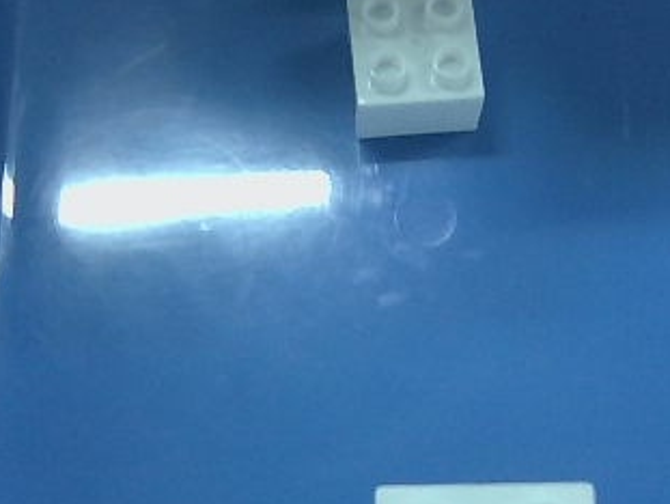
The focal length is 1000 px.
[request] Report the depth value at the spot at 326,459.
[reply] Estimated at 0.240 m.
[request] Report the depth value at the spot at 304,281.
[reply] Estimated at 0.254 m.
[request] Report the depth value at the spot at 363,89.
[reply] Estimated at 0.248 m.
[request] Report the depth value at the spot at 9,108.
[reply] Estimated at 0.272 m.
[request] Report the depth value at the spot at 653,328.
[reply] Estimated at 0.248 m.
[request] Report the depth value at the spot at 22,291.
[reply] Estimated at 0.256 m.
